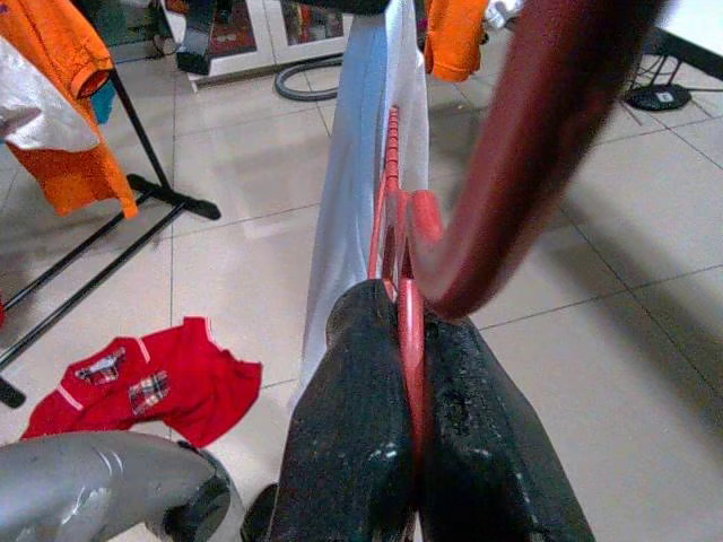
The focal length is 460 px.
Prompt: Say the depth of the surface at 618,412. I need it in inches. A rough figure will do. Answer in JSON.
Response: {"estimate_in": 34}

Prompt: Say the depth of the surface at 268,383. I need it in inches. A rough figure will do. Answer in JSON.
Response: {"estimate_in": 38}

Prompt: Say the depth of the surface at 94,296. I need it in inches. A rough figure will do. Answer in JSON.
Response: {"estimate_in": 46}

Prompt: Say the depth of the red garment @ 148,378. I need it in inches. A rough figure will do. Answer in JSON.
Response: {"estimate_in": 39}

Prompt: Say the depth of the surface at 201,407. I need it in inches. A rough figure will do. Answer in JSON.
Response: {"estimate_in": 37}

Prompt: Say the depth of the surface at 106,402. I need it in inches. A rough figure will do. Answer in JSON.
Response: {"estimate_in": 38}

